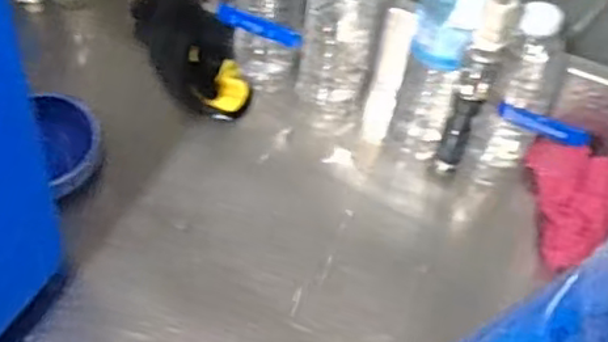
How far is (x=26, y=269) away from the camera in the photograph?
56.4cm

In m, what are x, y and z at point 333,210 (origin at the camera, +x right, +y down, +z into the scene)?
(0.029, 0.039, 0.797)

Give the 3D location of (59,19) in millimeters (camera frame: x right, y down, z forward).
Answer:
(-280, -174, 850)

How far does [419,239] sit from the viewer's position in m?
0.808

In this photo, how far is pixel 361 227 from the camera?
80.2 cm

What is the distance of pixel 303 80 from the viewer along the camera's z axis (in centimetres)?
77.4

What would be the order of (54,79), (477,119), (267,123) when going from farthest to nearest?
1. (54,79)
2. (267,123)
3. (477,119)

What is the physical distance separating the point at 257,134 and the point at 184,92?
86 mm

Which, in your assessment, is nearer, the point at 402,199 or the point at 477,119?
the point at 477,119

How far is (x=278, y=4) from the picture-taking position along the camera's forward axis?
28.56 inches

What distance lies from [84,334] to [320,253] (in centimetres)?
27.1

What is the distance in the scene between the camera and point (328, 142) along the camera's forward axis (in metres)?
0.791

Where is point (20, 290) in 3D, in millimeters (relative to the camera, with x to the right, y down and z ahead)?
(-213, 90, 568)

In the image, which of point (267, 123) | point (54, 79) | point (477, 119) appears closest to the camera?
point (477, 119)

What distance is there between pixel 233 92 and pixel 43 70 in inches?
10.13

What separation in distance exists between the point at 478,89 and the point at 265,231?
26.1 centimetres

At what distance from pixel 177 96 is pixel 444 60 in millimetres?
269

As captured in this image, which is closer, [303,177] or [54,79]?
[303,177]

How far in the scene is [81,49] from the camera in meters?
0.901

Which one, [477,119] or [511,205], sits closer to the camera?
[477,119]

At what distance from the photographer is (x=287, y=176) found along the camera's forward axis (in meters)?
0.789

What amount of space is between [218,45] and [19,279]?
322 millimetres

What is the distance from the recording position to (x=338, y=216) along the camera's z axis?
2.619ft
